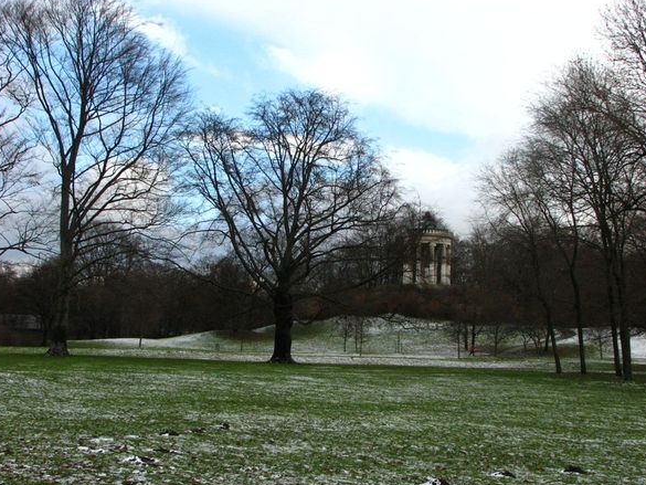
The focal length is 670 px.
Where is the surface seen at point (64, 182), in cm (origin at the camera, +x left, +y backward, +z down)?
(1239, -3207, -286)

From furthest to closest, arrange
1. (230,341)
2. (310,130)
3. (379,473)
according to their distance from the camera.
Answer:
(230,341), (310,130), (379,473)

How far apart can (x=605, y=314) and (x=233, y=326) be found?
105 feet

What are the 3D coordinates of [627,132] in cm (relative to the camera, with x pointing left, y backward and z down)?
(-980, -2156, -355)

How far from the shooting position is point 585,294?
47.9 meters

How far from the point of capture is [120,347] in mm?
56762

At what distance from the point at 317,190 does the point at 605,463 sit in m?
26.5

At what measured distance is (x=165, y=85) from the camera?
3389 cm

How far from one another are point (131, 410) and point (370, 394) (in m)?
8.00

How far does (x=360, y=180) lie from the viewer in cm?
3435

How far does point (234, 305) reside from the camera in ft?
150

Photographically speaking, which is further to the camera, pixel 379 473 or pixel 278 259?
pixel 278 259

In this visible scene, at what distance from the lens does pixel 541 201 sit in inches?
1270

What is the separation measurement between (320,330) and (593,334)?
30637mm

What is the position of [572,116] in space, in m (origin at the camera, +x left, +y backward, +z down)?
(-10.37, -27.84, -5.23)

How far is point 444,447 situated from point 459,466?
1381 millimetres

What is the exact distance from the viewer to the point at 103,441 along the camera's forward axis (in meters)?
8.40

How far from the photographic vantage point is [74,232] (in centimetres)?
3228

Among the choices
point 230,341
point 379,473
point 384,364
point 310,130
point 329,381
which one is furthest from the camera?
point 230,341

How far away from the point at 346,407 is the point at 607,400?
9.81 m

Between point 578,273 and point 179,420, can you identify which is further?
point 578,273

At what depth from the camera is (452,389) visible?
2179 centimetres

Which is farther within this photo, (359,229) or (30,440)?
(359,229)
